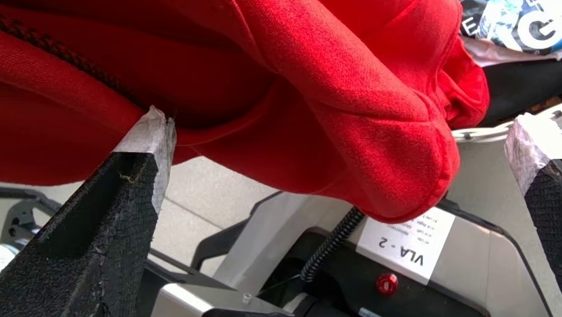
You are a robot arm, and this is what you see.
i need the depth for point (181, 243)
Answer in cm. Roughly is fine.
Answer:
104
i need the depth for point (398, 243)
Answer in cm. Roughly is fine.
Answer:
57
i need the depth for point (372, 293)
Answer in cm. Roughly is fine.
Answer:
59
i need the depth for point (288, 235)
Answer in cm. Roughly is fine.
Answer:
64
i need the depth for point (328, 253)
Answer in cm. Roughly is fine.
Answer:
61
i need the depth for point (352, 293)
Answer in cm. Roughly is fine.
Answer:
61
